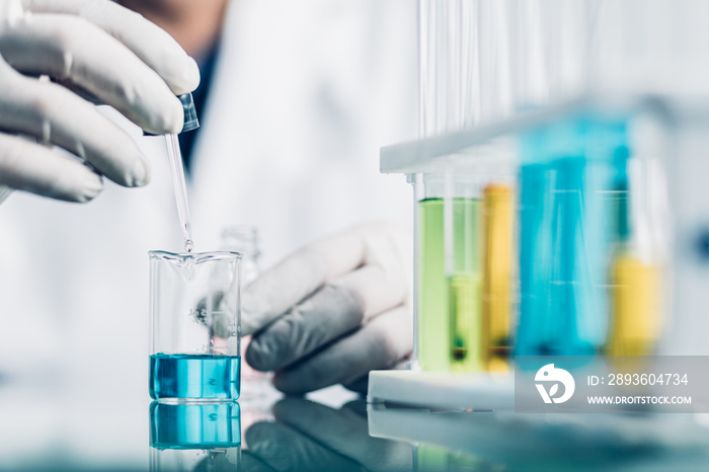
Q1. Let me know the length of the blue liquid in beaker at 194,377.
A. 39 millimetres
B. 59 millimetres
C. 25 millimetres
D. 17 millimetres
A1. A. 39 millimetres

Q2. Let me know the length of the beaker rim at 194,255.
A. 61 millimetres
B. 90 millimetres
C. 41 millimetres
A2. C. 41 millimetres

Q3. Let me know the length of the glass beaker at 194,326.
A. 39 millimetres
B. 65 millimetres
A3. B. 65 millimetres

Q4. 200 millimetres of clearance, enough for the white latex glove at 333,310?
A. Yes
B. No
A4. A. Yes

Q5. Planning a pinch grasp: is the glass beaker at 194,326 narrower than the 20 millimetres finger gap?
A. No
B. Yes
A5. A. No

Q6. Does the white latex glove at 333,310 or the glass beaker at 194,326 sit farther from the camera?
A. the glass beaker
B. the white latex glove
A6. B. the white latex glove

